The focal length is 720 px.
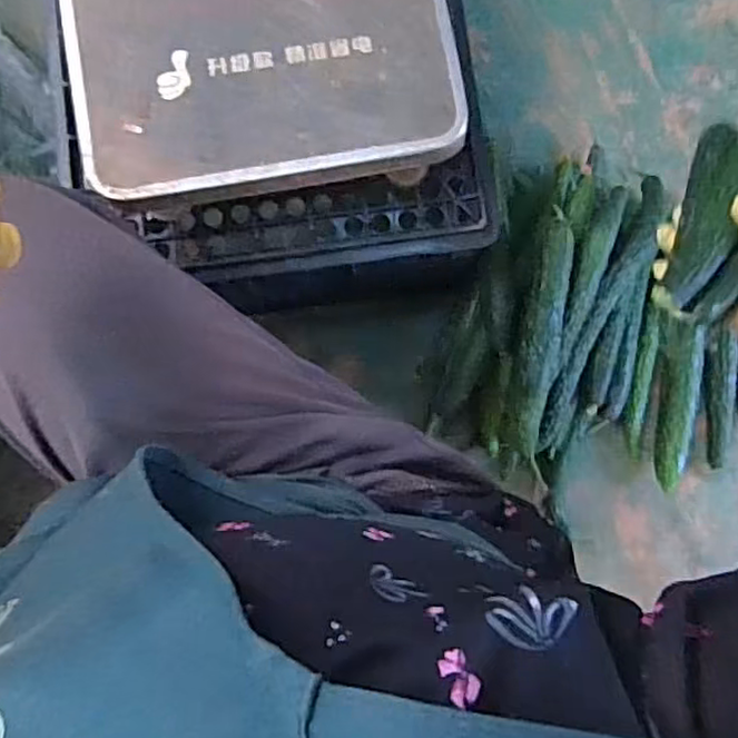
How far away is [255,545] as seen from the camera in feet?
0.811

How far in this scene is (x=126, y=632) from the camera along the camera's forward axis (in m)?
0.225

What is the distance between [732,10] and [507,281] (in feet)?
1.747

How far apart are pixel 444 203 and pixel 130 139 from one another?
0.884 feet

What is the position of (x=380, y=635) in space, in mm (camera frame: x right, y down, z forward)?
(4, 73, 209)

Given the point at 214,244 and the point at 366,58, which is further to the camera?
the point at 214,244

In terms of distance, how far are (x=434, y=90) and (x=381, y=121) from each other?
0.166 feet

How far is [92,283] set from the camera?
0.448 m

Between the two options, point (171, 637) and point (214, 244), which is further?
point (214, 244)

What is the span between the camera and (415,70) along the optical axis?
1.831ft

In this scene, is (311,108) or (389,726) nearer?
(389,726)

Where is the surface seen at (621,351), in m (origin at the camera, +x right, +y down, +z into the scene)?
(0.280, -0.023, 0.779)

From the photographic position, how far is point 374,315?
89.4 centimetres

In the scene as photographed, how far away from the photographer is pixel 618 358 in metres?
0.778

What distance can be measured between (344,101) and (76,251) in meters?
0.236

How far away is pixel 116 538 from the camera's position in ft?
0.895

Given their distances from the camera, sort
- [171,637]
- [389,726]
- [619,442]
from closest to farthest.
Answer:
[389,726] < [171,637] < [619,442]

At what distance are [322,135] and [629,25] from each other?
1.878ft

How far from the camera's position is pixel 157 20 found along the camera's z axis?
1.843 feet

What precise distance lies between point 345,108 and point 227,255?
0.165 meters

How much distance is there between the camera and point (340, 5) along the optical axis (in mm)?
562

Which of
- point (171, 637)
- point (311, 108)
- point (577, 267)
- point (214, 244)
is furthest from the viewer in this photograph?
point (577, 267)

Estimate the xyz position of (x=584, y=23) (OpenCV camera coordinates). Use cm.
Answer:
(28.3, -45.2, 89.3)
